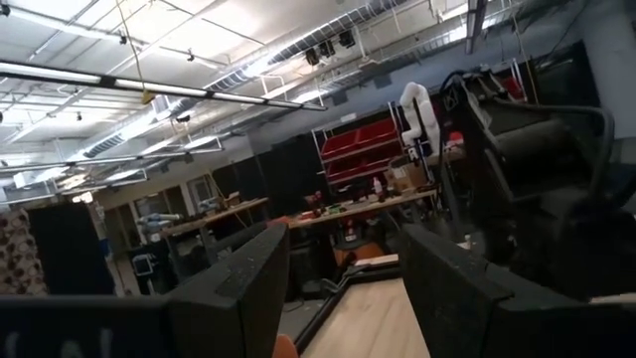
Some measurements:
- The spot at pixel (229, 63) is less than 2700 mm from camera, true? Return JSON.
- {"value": false}
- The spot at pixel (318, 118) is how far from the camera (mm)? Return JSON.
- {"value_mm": 5406}
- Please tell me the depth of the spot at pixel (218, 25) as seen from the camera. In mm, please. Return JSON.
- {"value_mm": 3723}
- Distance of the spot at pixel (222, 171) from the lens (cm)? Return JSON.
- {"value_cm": 529.2}
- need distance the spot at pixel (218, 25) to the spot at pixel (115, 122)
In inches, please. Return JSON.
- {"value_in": 98.8}
